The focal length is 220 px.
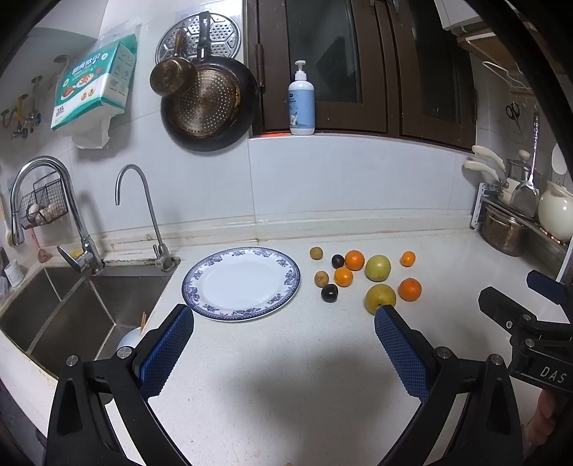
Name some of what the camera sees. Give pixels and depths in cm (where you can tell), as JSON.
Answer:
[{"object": "blue-rimmed white plate", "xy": [215, 308], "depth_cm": 32.8}, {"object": "yellow-green round fruit", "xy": [380, 296], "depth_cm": 29.0}, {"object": "steel sink", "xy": [64, 312]}, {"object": "soap bottle", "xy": [302, 100], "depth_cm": 41.2}]

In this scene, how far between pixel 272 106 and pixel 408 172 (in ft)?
1.274

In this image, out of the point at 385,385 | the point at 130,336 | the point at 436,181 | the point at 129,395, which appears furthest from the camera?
the point at 436,181

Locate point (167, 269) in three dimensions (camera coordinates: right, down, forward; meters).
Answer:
(-0.279, 0.062, 0.472)

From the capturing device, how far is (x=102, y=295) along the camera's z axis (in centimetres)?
47.9

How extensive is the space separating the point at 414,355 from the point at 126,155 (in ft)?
2.115

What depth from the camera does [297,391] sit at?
21.1 centimetres

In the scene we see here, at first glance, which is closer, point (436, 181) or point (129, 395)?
point (129, 395)

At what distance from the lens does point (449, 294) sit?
32.1 centimetres

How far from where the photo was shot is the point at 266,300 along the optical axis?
0.349 m

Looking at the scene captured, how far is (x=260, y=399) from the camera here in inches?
7.98

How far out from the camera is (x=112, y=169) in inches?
17.30

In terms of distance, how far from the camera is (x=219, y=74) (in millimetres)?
332

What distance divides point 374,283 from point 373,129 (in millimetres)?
405

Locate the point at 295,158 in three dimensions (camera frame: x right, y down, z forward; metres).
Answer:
(0.025, -0.191, 0.473)

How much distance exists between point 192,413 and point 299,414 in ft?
0.397

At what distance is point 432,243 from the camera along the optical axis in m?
0.494

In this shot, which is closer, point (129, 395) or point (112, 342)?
point (129, 395)
